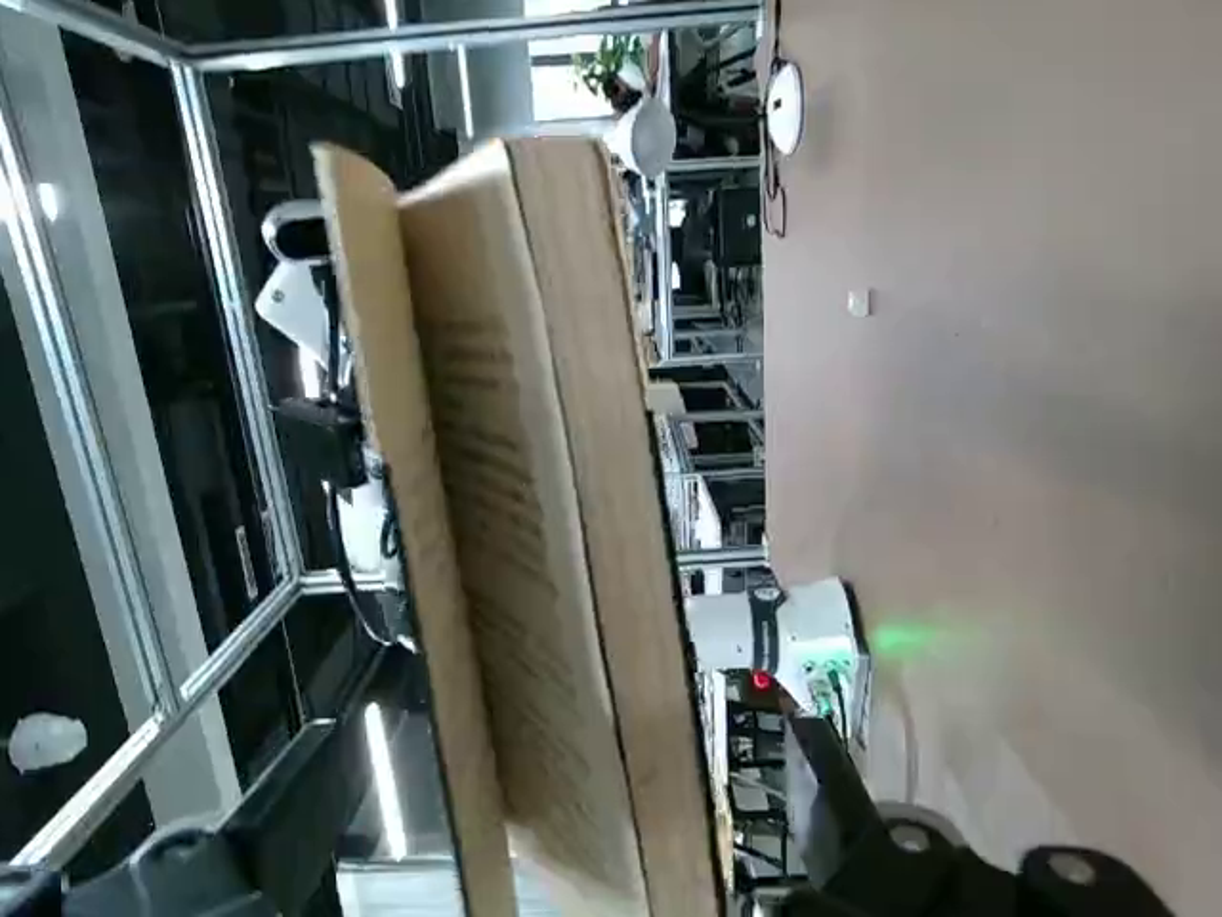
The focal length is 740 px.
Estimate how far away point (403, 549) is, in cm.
15.6
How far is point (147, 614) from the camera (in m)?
1.229
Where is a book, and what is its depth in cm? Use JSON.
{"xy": [482, 277], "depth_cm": 14.5}
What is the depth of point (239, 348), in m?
1.651
